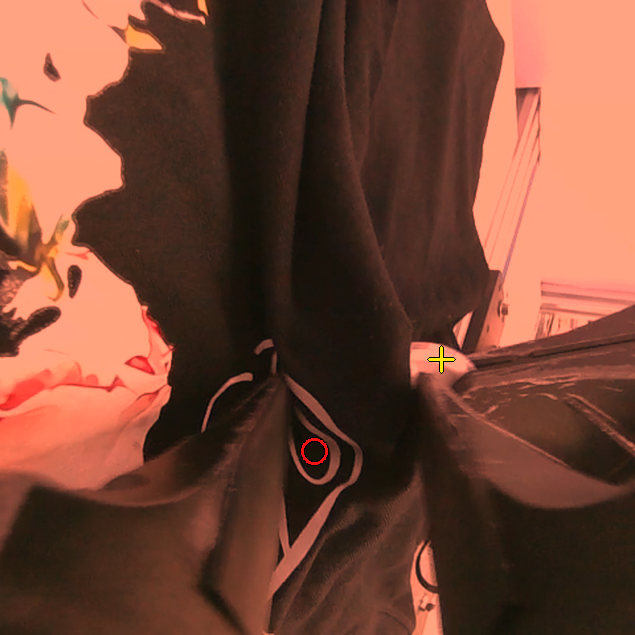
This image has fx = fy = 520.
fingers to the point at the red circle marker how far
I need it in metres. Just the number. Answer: 0.022
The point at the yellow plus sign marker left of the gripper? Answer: no
